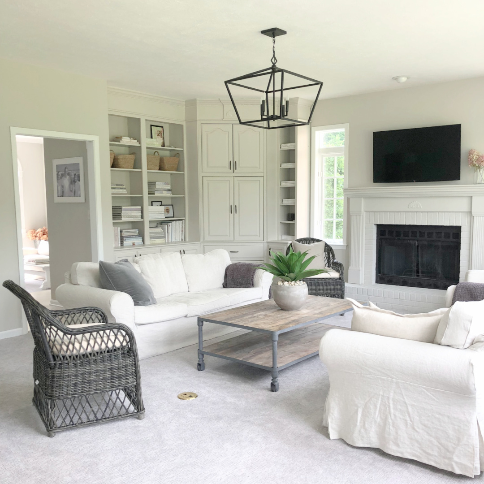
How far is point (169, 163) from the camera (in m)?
6.664
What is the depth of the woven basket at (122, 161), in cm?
609.0
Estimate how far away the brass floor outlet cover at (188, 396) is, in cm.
327.7
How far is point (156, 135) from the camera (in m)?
6.621
